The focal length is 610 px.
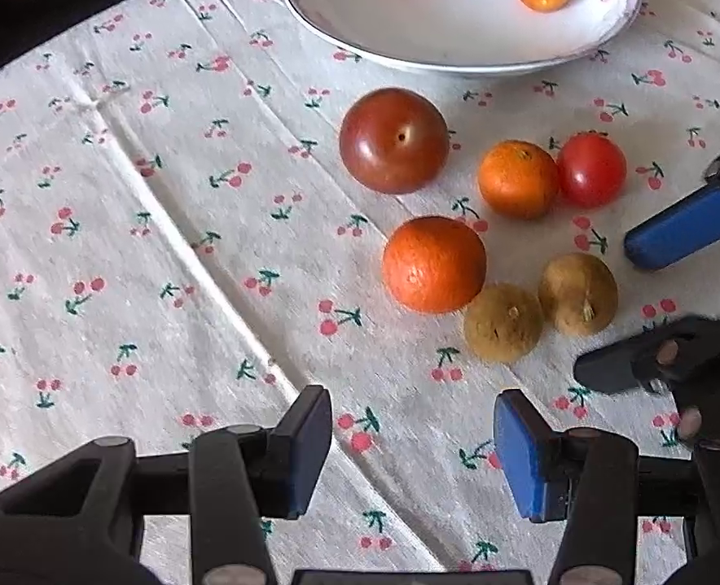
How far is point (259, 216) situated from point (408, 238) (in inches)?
2.83

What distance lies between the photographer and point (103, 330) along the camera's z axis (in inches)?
8.49

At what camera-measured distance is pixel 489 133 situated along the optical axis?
25.3 centimetres

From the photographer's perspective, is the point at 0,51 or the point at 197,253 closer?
the point at 197,253

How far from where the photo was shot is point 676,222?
176 mm

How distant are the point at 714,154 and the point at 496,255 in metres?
0.12

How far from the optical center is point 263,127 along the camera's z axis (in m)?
0.27

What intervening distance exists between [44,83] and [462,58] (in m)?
0.23

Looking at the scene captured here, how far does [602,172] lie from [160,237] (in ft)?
0.58

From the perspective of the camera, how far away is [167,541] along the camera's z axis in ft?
0.57

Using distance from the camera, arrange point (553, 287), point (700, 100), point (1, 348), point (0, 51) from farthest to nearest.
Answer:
1. point (0, 51)
2. point (700, 100)
3. point (1, 348)
4. point (553, 287)

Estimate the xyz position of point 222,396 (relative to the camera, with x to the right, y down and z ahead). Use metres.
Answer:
(-0.047, 0.035, 0.200)

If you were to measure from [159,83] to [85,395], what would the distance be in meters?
0.16

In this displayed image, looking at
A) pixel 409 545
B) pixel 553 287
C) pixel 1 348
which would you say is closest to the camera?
pixel 409 545

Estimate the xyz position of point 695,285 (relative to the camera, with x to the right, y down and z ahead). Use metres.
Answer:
(0.127, -0.001, 0.205)

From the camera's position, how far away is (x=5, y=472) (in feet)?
0.62

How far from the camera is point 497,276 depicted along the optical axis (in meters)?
0.22

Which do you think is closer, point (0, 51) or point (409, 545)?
point (409, 545)

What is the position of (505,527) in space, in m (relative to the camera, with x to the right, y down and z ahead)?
(0.043, 0.072, 0.170)

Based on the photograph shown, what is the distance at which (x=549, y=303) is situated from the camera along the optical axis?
19.5 cm

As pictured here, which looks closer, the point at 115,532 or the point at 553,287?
the point at 115,532

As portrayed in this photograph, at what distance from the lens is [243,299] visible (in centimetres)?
21.9

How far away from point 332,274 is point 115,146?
130mm
